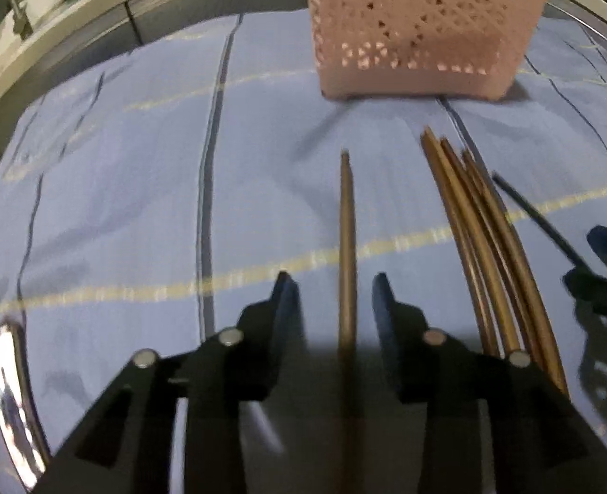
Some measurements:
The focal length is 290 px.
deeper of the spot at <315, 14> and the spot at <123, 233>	the spot at <123, 233>
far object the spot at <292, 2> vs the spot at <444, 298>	the spot at <292, 2>
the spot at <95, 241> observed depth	0.145 m
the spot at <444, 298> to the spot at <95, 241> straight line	0.195 m
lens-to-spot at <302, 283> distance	0.129 m
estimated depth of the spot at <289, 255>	0.135 m
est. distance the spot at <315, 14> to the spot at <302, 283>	0.143 m
